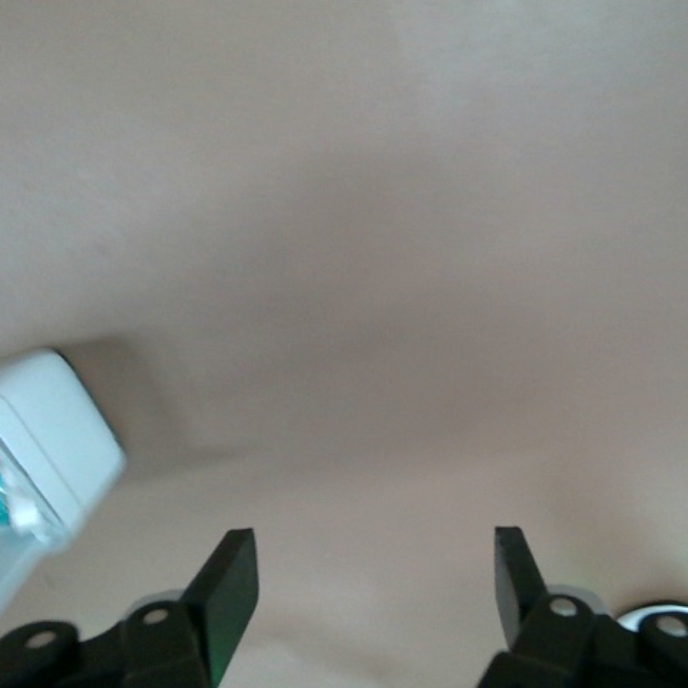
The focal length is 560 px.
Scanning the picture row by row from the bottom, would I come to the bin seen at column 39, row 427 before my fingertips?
No.
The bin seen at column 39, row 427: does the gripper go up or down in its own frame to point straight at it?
It's down in the gripper's frame.
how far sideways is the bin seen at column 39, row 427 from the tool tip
307 mm to the left or so.
